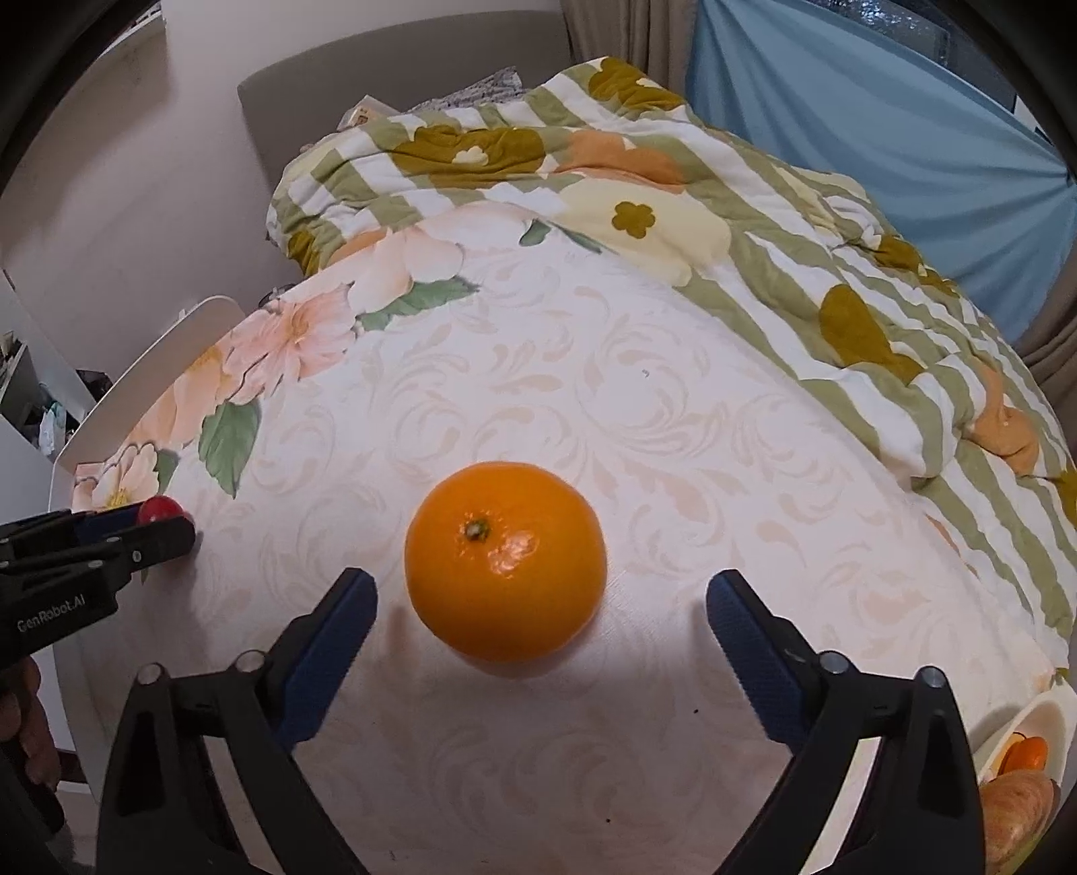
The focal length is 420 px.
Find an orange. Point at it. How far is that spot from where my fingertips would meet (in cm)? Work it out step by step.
Where the fingertips would meet: at (543, 574), depth ≈ 12.9 cm
Orange: at (503, 548), depth ≈ 9.7 cm
Ahead = object depth − fingertip depth = 9.7 − 12.9 = -3.2 cm
Right of the fingertips ≈ -1.0 cm
Down from the fingertips ≈ -1.6 cm
Distance = √(ahead² + right² + down²) = √((-3.2)² + (-1.0)² + (-1.6)²) = 3.7 cm
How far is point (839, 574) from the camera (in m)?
0.129
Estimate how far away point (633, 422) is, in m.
0.168
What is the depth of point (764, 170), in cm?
54.0
